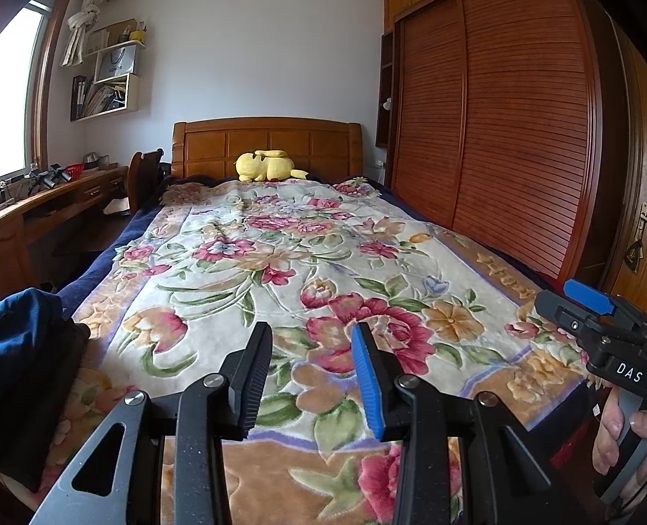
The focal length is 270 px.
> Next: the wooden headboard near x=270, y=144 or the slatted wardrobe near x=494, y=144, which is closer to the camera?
The slatted wardrobe.
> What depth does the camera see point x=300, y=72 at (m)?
1.64 m.
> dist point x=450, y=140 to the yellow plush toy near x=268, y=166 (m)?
1.06 m.
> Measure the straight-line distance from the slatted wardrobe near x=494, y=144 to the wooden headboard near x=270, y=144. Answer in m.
1.42 m.
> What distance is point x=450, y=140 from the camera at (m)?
1.13 m.
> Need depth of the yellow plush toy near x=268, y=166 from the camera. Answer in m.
1.59 m.
